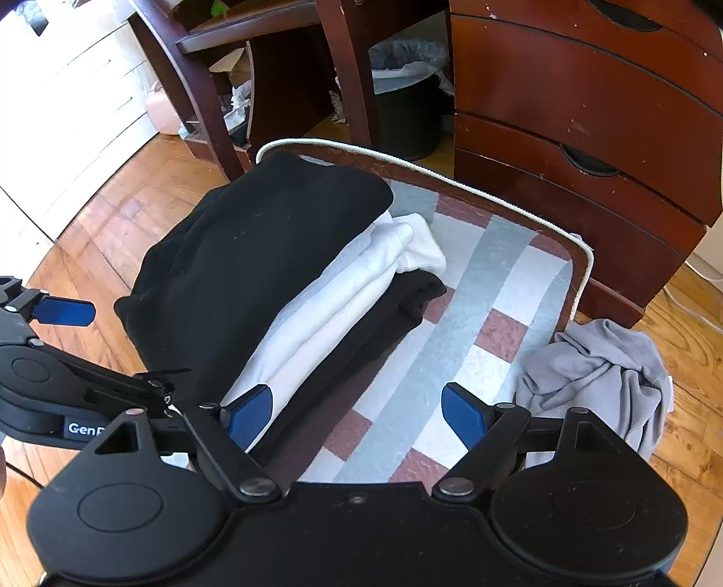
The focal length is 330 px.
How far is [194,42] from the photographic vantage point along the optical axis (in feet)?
1.030

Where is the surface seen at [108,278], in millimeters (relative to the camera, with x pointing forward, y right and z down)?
(701, -634, -81)

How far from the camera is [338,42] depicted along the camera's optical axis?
26.4cm

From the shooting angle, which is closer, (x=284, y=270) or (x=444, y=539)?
(x=444, y=539)

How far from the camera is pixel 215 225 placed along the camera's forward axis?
0.327 m

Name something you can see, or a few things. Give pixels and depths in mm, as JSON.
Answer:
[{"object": "lined trash bin", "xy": [407, 104], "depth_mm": 565}, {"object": "dark wooden dresser", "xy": [579, 100], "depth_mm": 234}]

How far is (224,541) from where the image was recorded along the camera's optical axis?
4.1 centimetres

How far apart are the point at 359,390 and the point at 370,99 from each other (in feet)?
1.178

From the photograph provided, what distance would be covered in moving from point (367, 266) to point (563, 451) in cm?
31.8

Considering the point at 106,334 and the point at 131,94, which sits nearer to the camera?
the point at 106,334

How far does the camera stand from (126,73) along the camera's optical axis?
82.9 centimetres

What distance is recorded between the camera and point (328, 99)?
0.753m

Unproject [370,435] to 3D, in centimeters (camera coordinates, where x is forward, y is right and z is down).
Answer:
(43.5, 2.6, 17.3)

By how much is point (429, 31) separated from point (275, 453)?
881 mm

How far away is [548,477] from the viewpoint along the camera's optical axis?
0.053m

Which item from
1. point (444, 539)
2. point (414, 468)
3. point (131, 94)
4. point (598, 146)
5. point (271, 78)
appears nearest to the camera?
point (444, 539)

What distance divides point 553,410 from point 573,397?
0.032 m

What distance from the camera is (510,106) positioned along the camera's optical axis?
295mm
